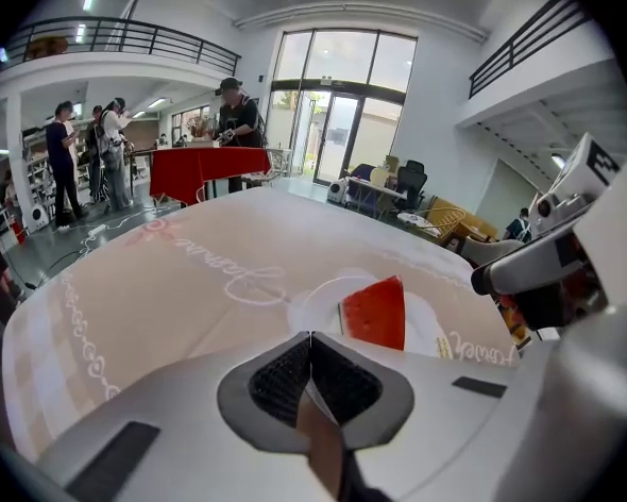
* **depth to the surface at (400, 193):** 8.4 feet
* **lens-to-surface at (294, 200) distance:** 1.3 feet
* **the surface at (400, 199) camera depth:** 8.3 feet
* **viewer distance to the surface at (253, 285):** 0.5 feet
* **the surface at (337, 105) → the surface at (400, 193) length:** 8.7 feet
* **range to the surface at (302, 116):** 11.2 feet
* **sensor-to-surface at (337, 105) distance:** 10.1 feet
